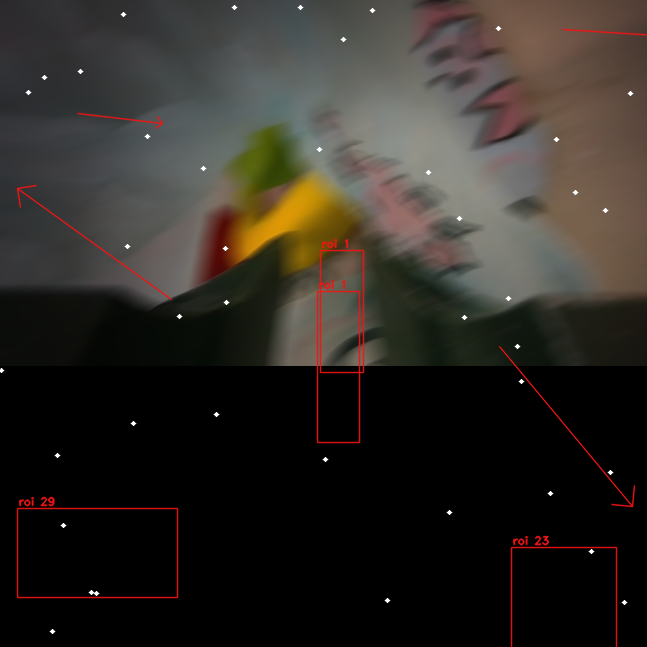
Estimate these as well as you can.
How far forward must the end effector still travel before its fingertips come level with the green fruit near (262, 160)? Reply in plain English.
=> Close to 5.0 centimetres.
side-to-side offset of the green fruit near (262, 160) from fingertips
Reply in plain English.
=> 3.4 centimetres to the left, approximately.
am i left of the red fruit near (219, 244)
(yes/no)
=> no
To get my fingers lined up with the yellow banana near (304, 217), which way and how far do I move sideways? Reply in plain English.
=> About 1.0 centimetres to the left.
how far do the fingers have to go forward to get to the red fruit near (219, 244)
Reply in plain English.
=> 4.1 centimetres more.
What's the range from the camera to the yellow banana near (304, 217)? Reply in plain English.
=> Estimated at 15.8 centimetres.
